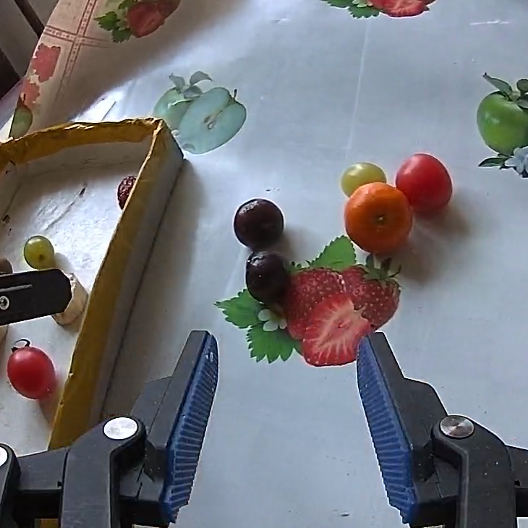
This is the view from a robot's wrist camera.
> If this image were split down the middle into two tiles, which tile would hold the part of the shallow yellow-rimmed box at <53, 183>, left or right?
left
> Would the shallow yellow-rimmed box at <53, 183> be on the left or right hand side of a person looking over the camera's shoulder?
left
